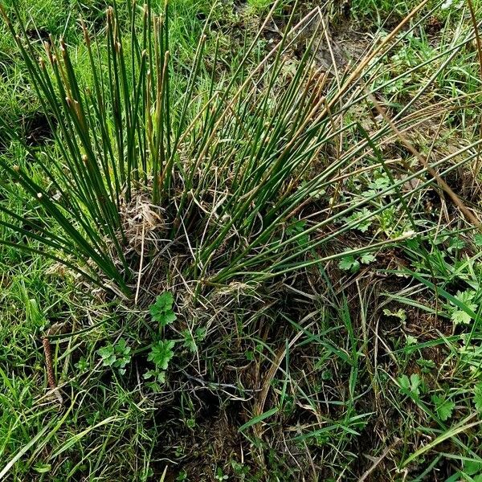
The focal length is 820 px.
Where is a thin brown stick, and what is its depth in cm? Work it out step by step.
Location: (51, 369)
Endpoints: (43, 336), (60, 404)
Apparent span = sqrt((60 - 43)^2 + (404 - 336)^2) = 70 px
True span: about 7.1 cm
Depth = focal length * true span / apparent span = 820 * 7.1 / 70 = 83.2 cm
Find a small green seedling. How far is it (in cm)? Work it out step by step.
Location: (163, 309)
Endpoints: (161, 326), (165, 292)
Apparent span = sqrt((165 - 161)^2 + (326 - 292)^2) = 34 px
True span: about 3.6 cm
Depth = focal length * true span / apparent span = 820 * 3.6 / 34 = 86.8 cm
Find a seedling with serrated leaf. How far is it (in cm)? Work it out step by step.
Location: (160, 363)
Endpoints: (153, 390), (165, 341)
Apparent span = sqrt((165 - 153)^2 + (390 - 341)^2) = 50 px
True span: about 5.1 cm
Depth = focal length * true span / apparent span = 820 * 5.1 / 50 = 83.6 cm
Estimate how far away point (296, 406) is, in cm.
84.4
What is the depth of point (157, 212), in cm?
86.5
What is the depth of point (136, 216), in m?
0.86
